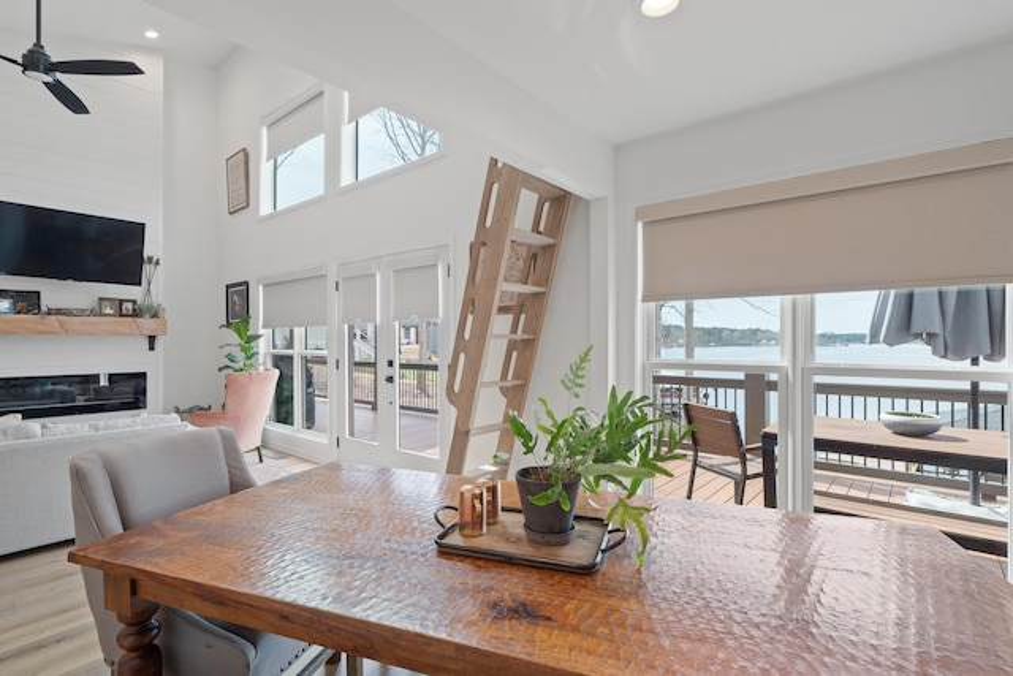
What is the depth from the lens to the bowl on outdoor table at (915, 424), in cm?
227.9
